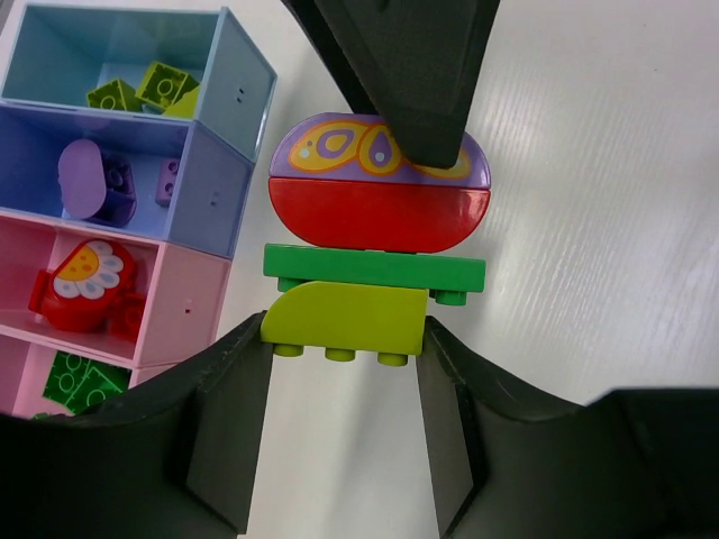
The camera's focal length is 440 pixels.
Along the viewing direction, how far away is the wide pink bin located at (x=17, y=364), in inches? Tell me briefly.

Depth: 13.0 inches.

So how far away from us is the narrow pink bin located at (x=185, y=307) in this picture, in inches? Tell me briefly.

Looks like 11.2 inches.

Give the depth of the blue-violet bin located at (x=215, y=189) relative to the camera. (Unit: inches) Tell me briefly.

Somewhere near 11.5 inches.

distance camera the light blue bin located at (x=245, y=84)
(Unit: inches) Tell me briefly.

Roughly 11.9 inches.

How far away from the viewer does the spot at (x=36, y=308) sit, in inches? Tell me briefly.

Depth: 12.7 inches.

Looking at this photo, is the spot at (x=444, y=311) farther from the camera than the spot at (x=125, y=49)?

No.

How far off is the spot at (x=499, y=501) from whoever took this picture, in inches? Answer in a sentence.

It's about 2.6 inches away.

